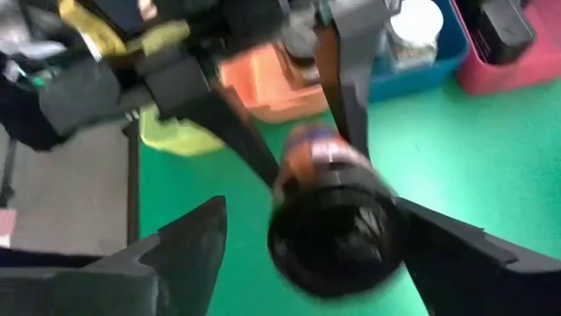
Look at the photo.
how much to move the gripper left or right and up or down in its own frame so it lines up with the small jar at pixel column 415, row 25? right 0.116 m, up 0.081 m
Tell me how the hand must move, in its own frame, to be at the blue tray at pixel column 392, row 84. right 0.115 m, up 0.022 m, forward 0.244 m
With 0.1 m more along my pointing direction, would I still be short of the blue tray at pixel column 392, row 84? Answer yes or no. yes
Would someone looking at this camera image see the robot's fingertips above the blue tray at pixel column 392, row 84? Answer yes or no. no
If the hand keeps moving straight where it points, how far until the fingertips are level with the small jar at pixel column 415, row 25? around 0.202 m
